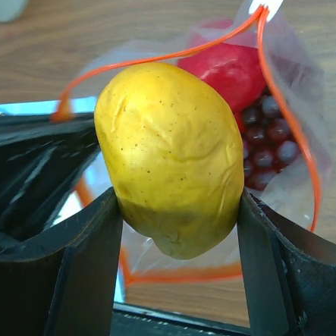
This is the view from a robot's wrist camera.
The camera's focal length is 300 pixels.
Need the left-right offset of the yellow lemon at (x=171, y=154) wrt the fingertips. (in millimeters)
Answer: left by 3 mm
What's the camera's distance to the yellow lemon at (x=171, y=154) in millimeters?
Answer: approx. 114 mm
